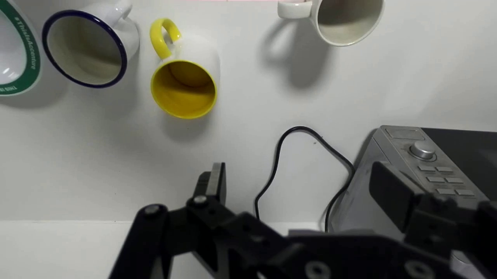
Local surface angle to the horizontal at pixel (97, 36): 8 deg
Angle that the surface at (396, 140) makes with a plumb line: 1 deg
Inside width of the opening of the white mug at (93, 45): 82 mm
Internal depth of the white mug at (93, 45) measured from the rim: 75 mm
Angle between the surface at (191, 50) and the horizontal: 90 deg
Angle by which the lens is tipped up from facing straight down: 37 deg
